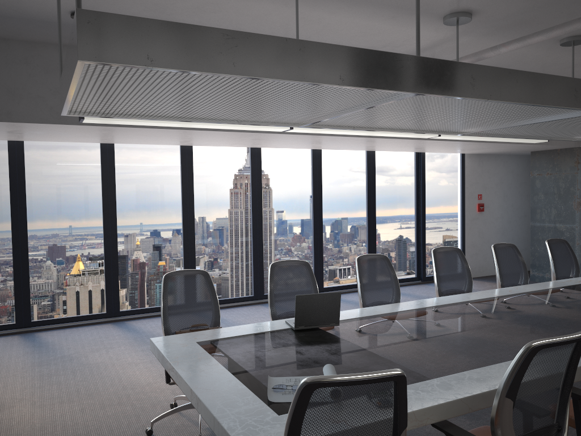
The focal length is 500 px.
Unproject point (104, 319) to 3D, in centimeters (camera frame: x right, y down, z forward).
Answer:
(-267, 145, 721)

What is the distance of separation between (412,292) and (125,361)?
530 centimetres

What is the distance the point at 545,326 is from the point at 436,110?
1.89m

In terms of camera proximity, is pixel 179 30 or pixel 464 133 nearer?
pixel 179 30

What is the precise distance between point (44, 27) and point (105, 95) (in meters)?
2.62

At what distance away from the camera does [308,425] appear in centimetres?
187

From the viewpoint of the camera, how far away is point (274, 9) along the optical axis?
4.26m

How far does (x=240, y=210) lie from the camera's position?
8.15 metres

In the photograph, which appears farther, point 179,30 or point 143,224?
point 143,224

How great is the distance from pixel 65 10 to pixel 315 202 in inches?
210

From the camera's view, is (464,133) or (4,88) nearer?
(464,133)

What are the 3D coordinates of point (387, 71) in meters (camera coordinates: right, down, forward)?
(0.49, -0.74, 2.52)

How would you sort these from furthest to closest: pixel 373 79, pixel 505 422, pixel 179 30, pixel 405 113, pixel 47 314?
pixel 47 314
pixel 405 113
pixel 373 79
pixel 505 422
pixel 179 30

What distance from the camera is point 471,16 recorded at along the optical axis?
4.46 meters

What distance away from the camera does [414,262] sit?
983 centimetres

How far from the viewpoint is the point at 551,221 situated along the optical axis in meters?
9.50

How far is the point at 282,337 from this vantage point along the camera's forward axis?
3.65 meters

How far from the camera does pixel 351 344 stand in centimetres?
345

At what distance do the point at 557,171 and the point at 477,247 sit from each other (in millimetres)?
2129

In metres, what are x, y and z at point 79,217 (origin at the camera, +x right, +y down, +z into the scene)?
(-2.96, 0.00, 7.07)

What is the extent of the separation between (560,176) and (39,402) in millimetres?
9009

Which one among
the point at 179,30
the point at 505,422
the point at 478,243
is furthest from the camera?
the point at 478,243

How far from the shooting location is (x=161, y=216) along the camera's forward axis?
299 inches
